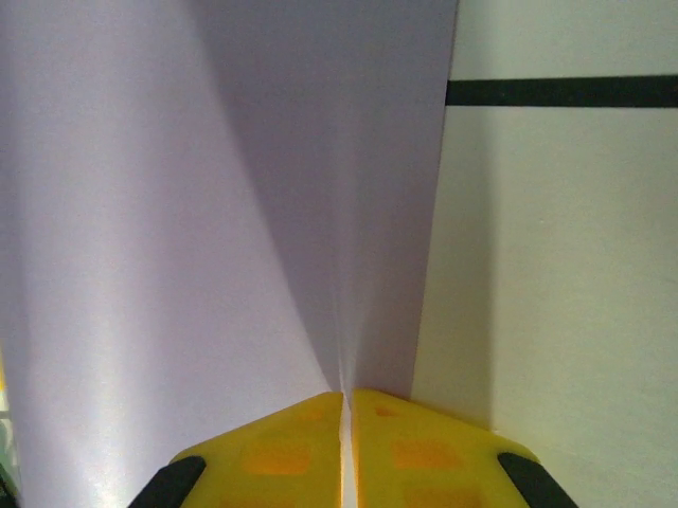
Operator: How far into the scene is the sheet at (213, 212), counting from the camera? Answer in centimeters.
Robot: About 11.5 centimeters
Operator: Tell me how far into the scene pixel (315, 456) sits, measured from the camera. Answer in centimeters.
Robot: About 6.4 centimeters
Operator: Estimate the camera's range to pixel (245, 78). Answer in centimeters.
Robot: About 9.8 centimeters
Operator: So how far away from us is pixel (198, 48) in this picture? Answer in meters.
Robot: About 0.107 meters
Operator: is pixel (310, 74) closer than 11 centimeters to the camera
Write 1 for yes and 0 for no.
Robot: 1
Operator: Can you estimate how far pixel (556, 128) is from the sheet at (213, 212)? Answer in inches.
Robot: About 3.4 inches
